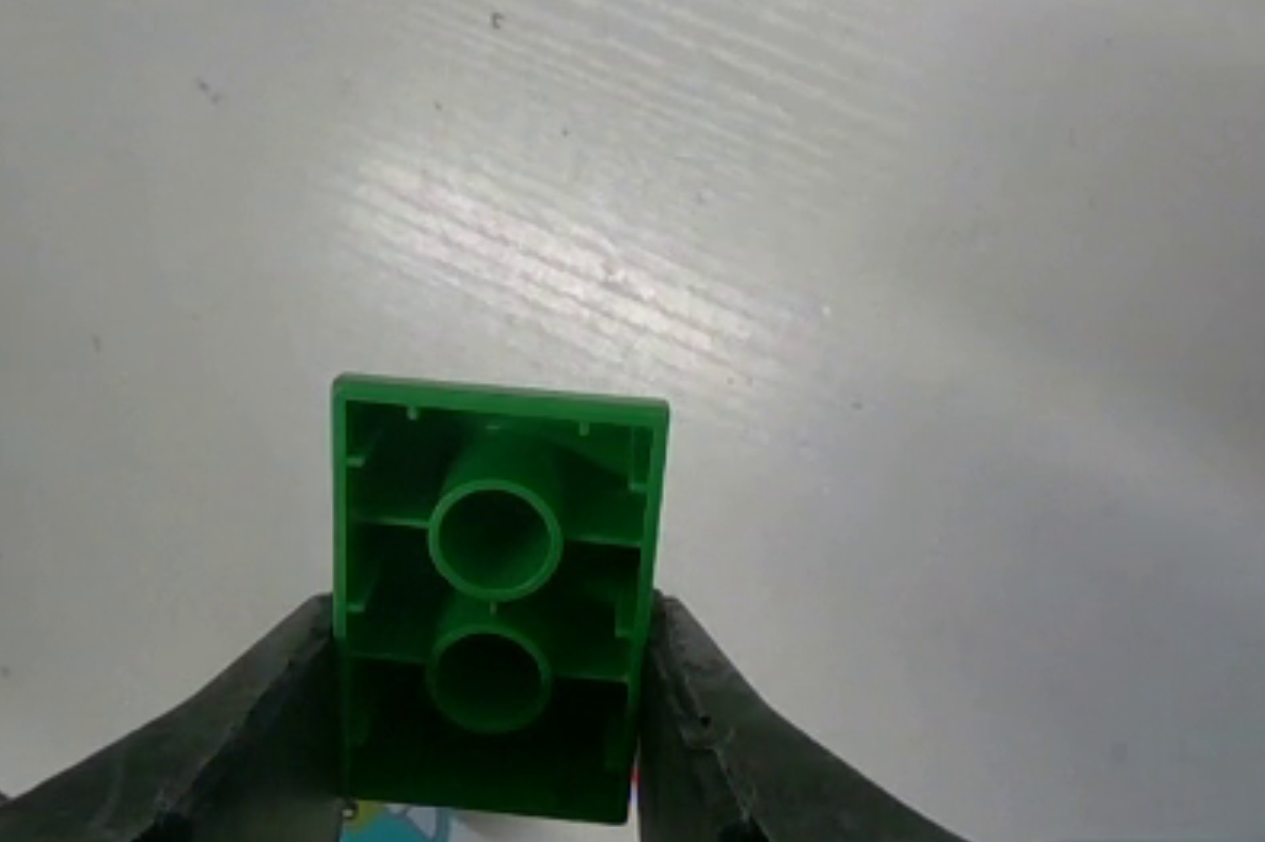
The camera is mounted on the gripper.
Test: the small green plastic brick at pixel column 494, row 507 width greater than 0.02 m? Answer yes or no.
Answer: yes
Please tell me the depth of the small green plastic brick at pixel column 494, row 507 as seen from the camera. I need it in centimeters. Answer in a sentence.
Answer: From the viewpoint of this photo, the small green plastic brick at pixel column 494, row 507 is 12.9 cm away.
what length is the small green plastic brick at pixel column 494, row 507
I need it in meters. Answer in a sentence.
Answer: At full length, the small green plastic brick at pixel column 494, row 507 measures close to 0.045 m.
